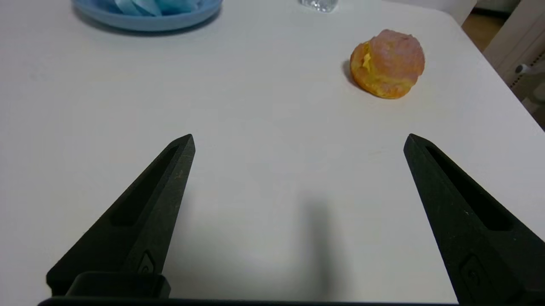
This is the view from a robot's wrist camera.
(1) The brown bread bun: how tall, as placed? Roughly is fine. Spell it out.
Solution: six centimetres
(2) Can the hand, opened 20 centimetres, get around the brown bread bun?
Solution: yes
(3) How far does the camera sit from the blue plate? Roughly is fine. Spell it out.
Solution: thirty-three centimetres
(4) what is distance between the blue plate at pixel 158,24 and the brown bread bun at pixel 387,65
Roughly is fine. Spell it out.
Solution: twenty-seven centimetres
